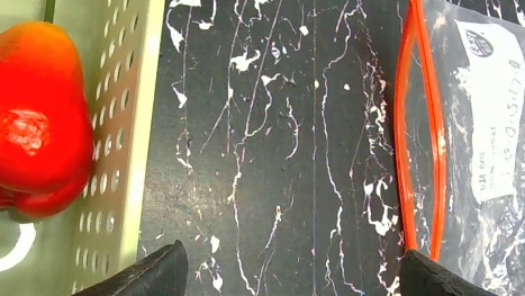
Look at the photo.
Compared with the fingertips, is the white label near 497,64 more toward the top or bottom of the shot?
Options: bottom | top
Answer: top
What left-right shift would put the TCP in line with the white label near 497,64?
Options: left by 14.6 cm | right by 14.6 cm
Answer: right by 14.6 cm
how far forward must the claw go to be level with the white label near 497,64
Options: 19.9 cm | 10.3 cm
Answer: 19.9 cm
